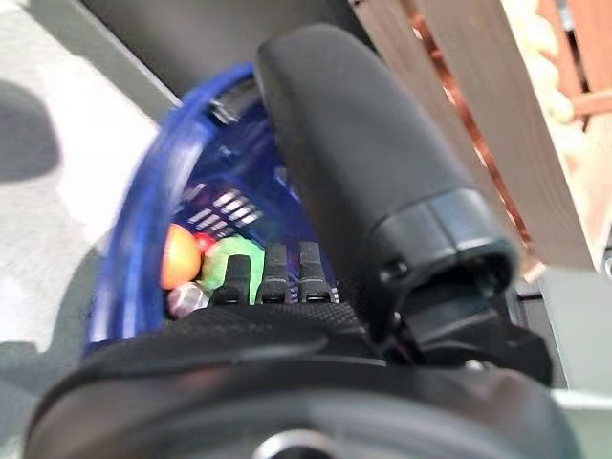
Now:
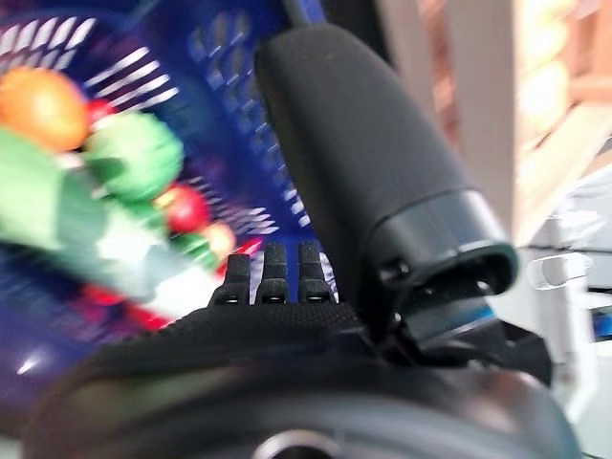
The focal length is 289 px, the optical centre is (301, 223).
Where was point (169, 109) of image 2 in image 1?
[256, 226]
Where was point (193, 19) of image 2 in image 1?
[274, 163]
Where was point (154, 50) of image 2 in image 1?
[244, 189]
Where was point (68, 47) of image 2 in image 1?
[183, 205]
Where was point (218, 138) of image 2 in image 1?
[296, 237]
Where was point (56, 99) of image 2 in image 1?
[180, 244]
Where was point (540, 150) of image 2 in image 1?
[575, 167]
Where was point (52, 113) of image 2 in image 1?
[179, 255]
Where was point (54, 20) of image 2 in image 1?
[181, 192]
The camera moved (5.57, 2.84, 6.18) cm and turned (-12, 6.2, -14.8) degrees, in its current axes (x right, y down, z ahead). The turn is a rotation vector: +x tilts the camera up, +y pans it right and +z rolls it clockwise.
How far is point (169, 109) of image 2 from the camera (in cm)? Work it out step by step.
Same point in image 1: (256, 226)
Lens distortion: small
Corrected for the turn = (256, 226) rotated by (12, -6.2, 14.8) degrees = (231, 148)
Disparity in x = 231 − 169 = 62 px
Pixels from centre = 231 − 301 = -70 px
Depth = (focal length × move right − pixels from centre × move ahead) / disparity = (289 × 5.57 − (-70) × 6.18) / 62 = (1609.73 − (-432.6)) / 62 = 2042.33 / 62 = 32.9 cm
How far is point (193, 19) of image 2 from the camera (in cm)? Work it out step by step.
Same point in image 1: (274, 163)
Lens distortion: small
Corrected for the turn = (274, 163) rotated by (12, -6.2, 14.8) degrees = (265, 86)
Disparity in x = 265 − 193 = 72 px
Pixels from centre = 265 − 301 = -36 px
Depth = (focal length × move right − pixels from centre × move ahead) / disparity = (289 × 5.57 − (-36) × 6.18) / 72 = (1609.73 − (-222.48)) / 72 = 1832.21 / 72 = 25.4 cm
